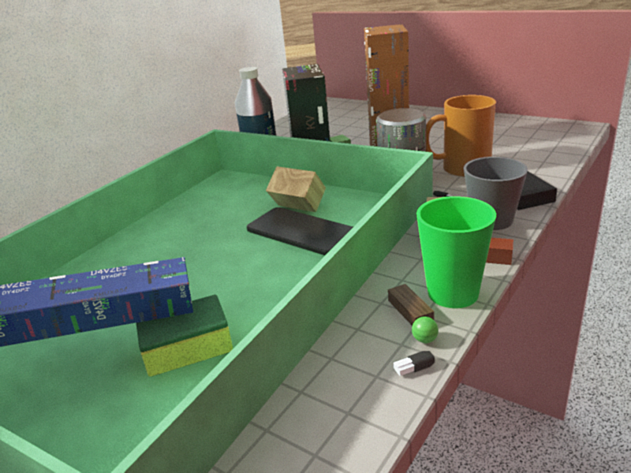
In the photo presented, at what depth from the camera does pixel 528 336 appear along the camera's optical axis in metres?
1.337

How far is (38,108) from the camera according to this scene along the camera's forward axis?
2.973ft

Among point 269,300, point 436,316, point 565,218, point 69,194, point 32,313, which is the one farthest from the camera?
point 565,218

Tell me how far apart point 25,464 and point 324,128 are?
0.659 metres

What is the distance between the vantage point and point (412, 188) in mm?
730

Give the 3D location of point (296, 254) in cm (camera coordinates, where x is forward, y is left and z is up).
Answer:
(71.3, 2.4, -2.3)

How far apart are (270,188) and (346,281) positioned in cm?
25.6

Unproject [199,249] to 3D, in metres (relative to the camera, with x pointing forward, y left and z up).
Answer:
(0.747, 0.157, -0.018)

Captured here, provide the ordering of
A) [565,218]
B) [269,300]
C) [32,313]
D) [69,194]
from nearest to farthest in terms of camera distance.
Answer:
[32,313] < [269,300] < [69,194] < [565,218]

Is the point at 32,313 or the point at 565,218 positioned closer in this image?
the point at 32,313

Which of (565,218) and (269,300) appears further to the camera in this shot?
(565,218)

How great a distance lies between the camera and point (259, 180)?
93.3cm

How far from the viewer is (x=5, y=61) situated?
2.788ft

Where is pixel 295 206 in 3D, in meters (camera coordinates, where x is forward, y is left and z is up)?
(0.818, 0.030, 0.045)

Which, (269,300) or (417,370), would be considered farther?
(269,300)

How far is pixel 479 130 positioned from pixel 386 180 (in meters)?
0.163

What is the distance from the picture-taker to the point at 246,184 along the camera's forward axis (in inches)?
36.47

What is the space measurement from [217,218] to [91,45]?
1.359 feet

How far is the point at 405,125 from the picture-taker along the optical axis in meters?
0.798

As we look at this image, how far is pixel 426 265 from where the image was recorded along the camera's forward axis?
584 mm

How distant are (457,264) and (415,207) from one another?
0.212 metres

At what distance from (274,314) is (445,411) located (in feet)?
3.648

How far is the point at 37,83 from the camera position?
0.896m
